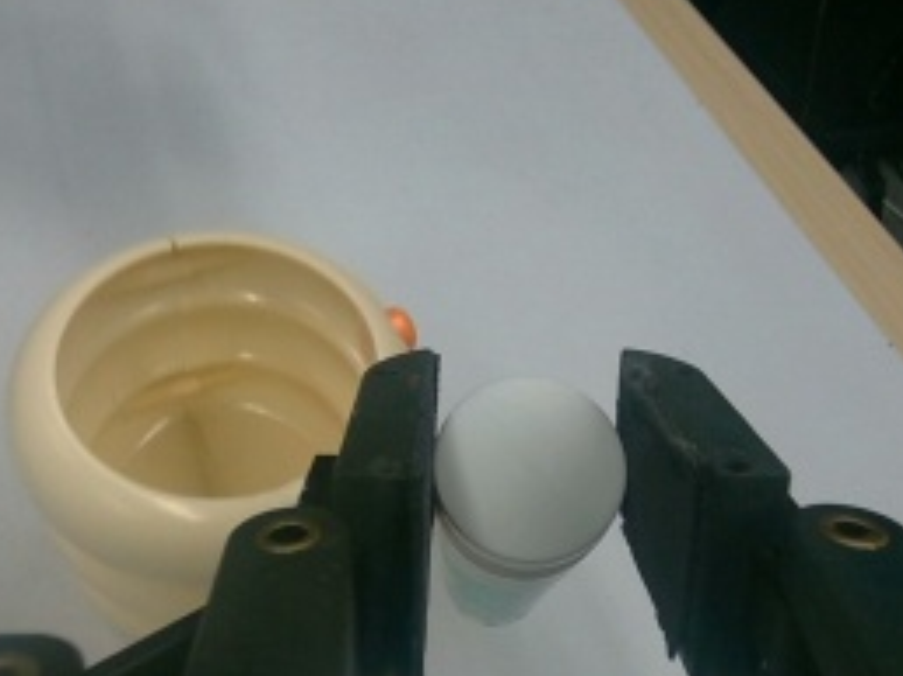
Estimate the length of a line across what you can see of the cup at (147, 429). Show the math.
True size ≈ 9.8 cm
Edge pixels: (53, 532), (312, 252)
Size in the image = sqrt((312 - 53)^2 + (532 - 252)^2) = 381 px
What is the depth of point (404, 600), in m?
0.08
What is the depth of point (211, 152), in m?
0.37
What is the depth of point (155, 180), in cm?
34.8
